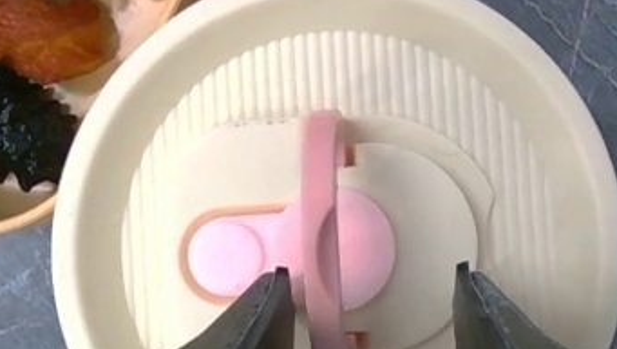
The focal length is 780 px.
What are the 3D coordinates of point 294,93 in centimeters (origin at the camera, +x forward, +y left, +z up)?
(16.5, 0.3, 1.7)

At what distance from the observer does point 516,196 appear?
0.518ft

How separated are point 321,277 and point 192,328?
0.04 metres

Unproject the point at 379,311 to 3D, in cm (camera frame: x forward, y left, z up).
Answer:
(15.5, -1.4, -2.7)

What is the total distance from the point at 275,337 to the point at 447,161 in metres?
0.06

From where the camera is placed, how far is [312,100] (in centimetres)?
16.5

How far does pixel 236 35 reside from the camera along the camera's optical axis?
0.17 meters

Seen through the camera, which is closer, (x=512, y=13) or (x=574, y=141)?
(x=574, y=141)

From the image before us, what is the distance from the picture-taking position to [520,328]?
108 mm

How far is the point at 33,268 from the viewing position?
23.1 cm

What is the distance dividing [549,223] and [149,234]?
0.274 feet

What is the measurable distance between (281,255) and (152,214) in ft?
0.10

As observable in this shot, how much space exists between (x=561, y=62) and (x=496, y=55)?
72 mm

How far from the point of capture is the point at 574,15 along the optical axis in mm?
219

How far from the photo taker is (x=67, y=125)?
8.59 inches

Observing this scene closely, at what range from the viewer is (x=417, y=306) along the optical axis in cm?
15.5

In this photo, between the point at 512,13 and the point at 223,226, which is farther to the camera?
the point at 512,13

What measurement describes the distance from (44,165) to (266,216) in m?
0.08

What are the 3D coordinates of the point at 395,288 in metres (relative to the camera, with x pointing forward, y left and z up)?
(0.155, -0.018, -0.023)

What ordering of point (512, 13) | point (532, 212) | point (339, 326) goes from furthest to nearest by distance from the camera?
1. point (512, 13)
2. point (532, 212)
3. point (339, 326)

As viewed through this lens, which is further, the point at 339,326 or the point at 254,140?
the point at 254,140

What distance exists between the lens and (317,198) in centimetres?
13.7

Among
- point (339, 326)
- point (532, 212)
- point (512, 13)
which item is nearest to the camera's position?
point (339, 326)
